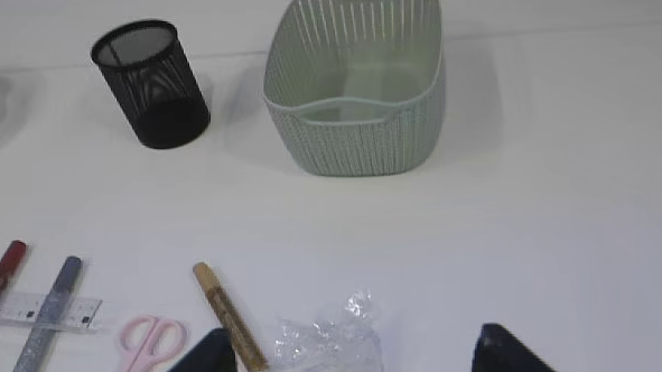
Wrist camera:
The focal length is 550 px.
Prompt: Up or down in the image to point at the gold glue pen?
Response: Down.

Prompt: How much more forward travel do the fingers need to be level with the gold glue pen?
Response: ~0.231 m.

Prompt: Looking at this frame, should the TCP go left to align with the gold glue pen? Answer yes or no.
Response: Yes.

